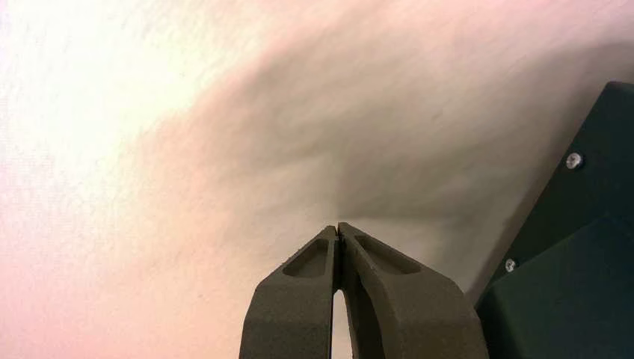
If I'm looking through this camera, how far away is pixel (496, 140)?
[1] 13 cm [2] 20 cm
[1] 13 cm
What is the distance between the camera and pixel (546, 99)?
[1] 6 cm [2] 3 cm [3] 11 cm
[3] 11 cm
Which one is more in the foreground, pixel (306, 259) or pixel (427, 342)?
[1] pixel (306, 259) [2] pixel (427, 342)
[2] pixel (427, 342)
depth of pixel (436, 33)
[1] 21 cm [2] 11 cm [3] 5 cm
[2] 11 cm
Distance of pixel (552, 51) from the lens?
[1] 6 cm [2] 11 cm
[2] 11 cm
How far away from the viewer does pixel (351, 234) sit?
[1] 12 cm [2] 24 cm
[1] 12 cm
